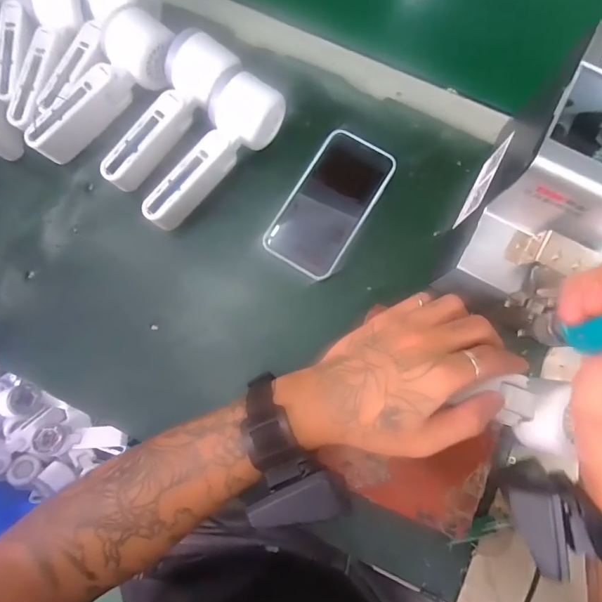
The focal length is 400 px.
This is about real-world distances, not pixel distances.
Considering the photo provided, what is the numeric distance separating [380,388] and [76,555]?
0.740 feet

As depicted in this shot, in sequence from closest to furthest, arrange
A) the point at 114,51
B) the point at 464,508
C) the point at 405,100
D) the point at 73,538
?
the point at 73,538 < the point at 464,508 < the point at 114,51 < the point at 405,100

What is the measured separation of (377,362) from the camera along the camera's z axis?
0.923 feet

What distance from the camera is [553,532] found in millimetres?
238

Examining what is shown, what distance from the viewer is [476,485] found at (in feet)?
1.025

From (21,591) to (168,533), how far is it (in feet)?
0.283

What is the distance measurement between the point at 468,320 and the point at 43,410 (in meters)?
0.794

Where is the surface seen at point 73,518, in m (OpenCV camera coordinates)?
(-0.151, 0.144, 0.275)

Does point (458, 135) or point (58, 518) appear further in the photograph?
point (458, 135)

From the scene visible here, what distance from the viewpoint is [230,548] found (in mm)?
450

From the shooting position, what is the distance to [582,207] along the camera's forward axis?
258 mm

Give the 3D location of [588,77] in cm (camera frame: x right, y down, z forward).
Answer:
(19.3, -15.0, 26.2)

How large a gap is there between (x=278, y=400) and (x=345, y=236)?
0.557 feet

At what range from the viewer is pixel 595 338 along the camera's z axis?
0.203 m

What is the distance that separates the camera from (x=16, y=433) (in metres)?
0.761

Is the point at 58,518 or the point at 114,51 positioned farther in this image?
the point at 114,51

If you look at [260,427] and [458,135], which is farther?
[458,135]

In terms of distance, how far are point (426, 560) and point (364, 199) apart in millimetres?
320

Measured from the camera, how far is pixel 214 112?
367 millimetres

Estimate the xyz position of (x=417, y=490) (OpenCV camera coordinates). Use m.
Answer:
(0.090, 0.146, 0.314)

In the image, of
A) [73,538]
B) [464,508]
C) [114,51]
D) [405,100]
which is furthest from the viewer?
[405,100]

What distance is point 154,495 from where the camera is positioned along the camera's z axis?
0.283 metres

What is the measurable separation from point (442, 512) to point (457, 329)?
5.60 inches
